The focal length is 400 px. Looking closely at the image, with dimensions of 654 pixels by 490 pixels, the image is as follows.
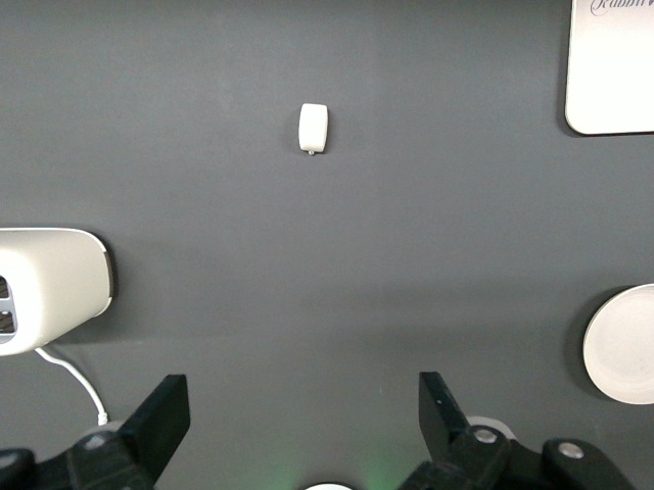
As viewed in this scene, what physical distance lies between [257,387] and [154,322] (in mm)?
190

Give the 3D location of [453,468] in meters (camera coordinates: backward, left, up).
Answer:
(-0.088, -0.027, -0.049)

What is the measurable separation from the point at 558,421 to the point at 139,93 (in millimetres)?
823

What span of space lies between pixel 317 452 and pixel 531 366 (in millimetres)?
377

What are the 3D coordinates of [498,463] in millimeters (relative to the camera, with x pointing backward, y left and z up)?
(-95, -41, -52)

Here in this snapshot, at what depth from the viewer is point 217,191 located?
57.7cm

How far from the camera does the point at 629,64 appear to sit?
0.548m

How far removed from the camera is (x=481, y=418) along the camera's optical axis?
633 mm

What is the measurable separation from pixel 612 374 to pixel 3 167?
0.977 meters

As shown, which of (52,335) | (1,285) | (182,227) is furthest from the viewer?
(182,227)

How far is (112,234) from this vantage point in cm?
58.7

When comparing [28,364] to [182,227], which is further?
[28,364]

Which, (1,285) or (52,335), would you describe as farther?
(52,335)

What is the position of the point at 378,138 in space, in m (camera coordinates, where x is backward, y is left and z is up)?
(-0.566, -0.069, 0.159)

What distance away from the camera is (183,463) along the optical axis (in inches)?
25.92

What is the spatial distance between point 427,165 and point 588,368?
15.83 inches

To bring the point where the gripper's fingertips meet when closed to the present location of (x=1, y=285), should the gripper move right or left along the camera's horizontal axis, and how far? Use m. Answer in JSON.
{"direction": "left", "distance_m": 0.358}

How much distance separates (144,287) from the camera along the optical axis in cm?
60.3

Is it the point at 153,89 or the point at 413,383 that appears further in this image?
the point at 413,383

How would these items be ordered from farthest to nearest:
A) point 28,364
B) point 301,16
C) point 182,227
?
point 28,364, point 182,227, point 301,16

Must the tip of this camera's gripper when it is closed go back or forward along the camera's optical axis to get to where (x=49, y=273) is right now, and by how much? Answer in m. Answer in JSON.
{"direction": "forward", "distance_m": 0.287}

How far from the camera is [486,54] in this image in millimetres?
545

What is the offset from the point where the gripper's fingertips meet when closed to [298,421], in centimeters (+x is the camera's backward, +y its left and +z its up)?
(-48.0, 4.1, -21.8)

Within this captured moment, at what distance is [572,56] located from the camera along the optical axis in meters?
0.546

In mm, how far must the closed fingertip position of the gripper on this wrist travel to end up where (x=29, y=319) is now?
423

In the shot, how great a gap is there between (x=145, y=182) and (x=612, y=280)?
2.363 ft

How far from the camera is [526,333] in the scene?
24.41 inches
